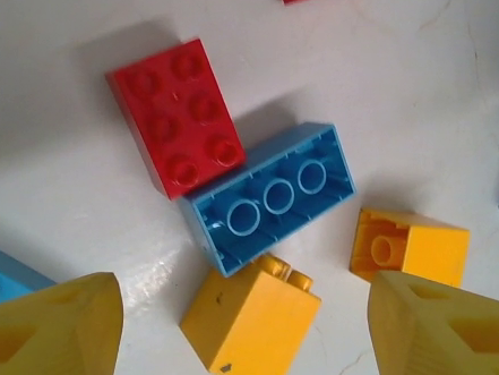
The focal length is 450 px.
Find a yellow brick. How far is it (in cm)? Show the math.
Pixel: (251, 323)
Endpoints: (198, 292), (300, 344)
Apparent span = √((300 − 198)² + (344 − 292)²) = 114 px
Physical span ≈ 4.3 cm
Depth = focal length × physical span ÷ apparent span = 450 × 4.3 ÷ 114 = 17.0 cm
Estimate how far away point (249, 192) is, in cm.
16.5
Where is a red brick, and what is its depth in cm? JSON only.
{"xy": [178, 117], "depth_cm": 15.0}
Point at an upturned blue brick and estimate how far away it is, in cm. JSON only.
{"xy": [270, 196], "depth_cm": 17.0}
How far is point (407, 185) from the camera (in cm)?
22.4
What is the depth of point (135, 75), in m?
0.142
